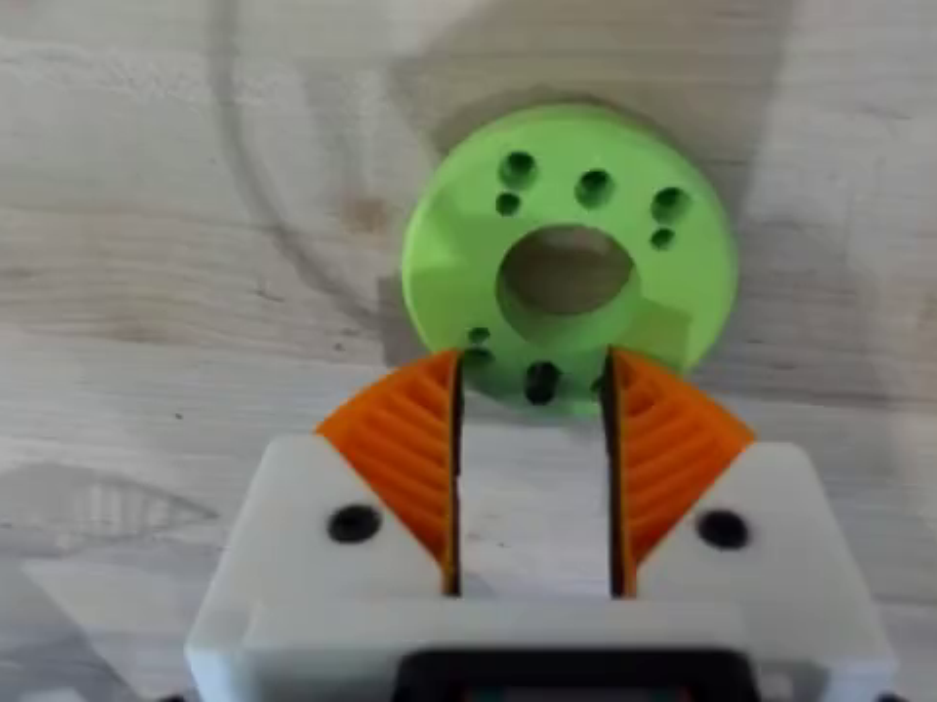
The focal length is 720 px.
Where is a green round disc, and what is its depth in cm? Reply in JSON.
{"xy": [561, 166], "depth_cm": 17.4}
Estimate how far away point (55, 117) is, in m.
0.195
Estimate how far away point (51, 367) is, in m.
0.238
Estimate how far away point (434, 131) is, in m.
0.192
